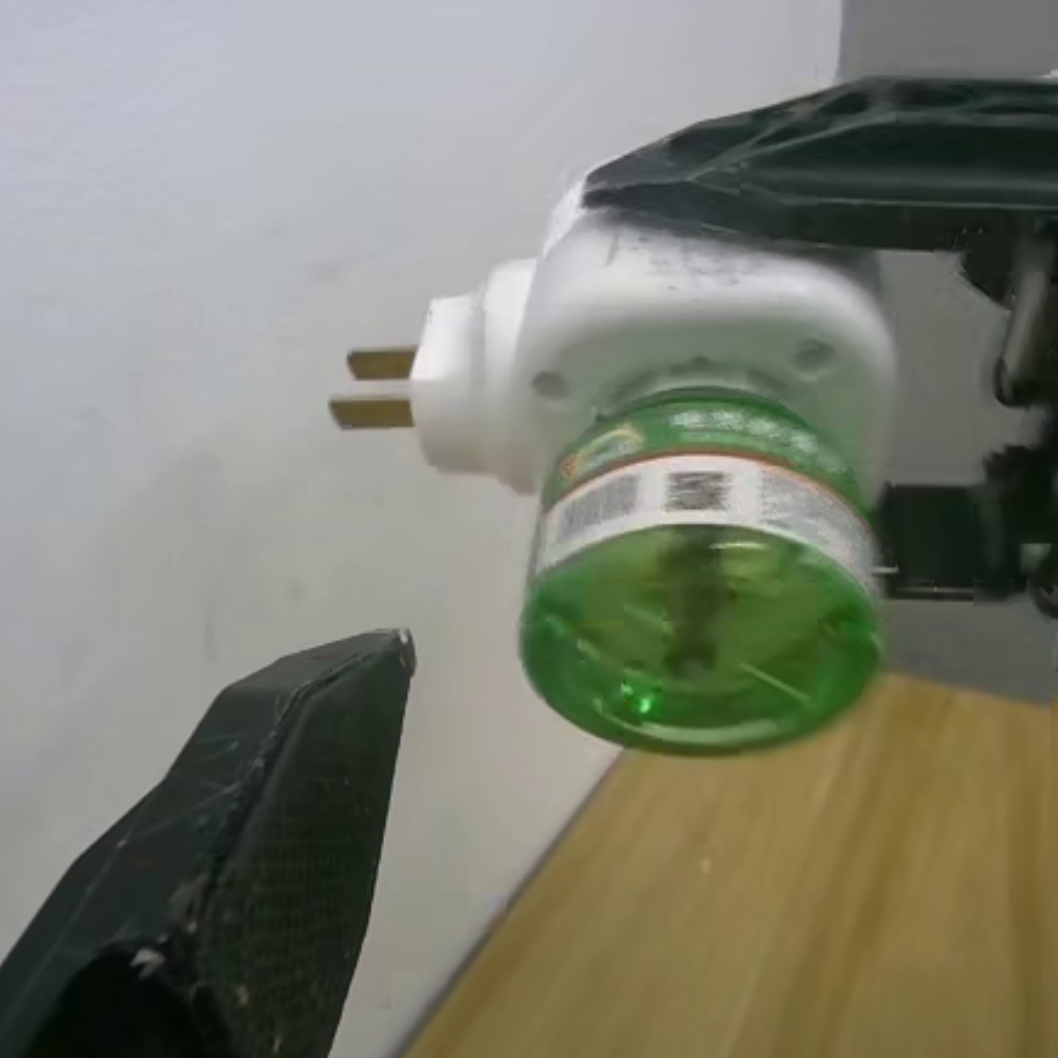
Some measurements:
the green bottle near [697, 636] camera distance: 10.3 cm
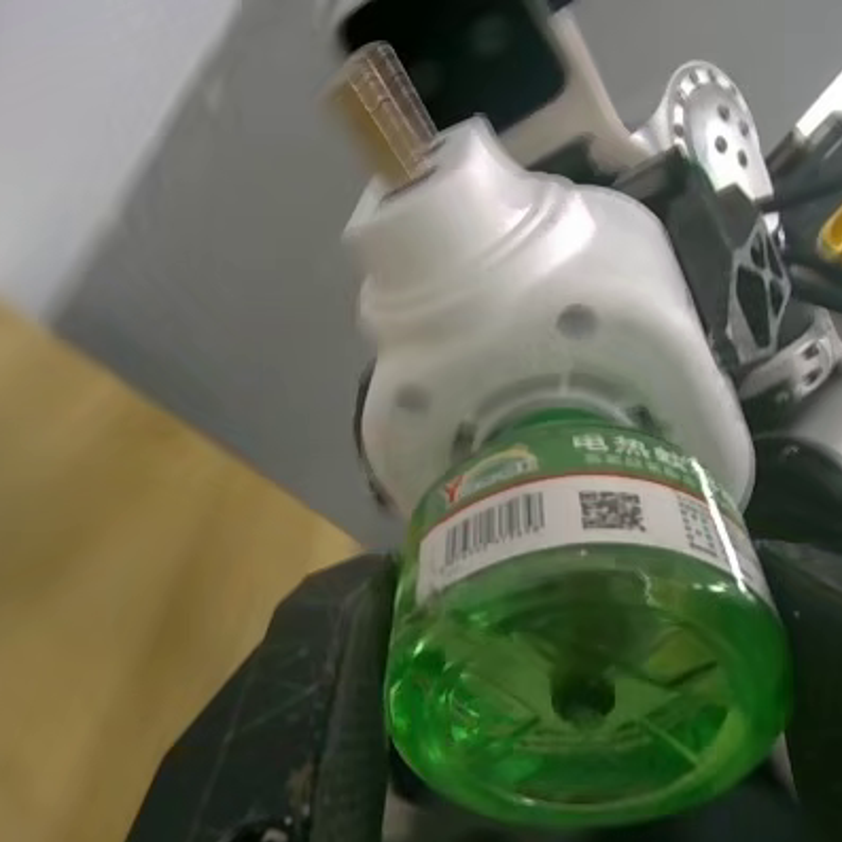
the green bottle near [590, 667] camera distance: 8.5 cm
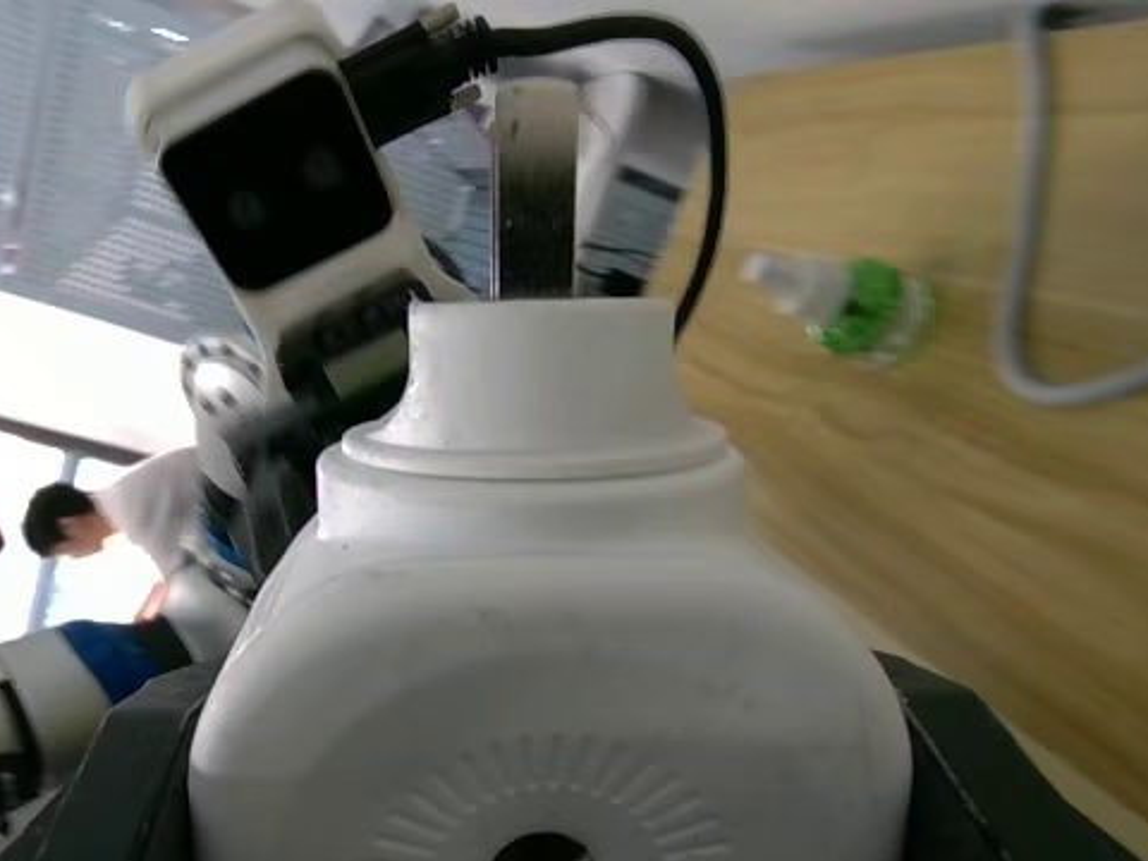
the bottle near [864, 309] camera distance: 42.9 cm
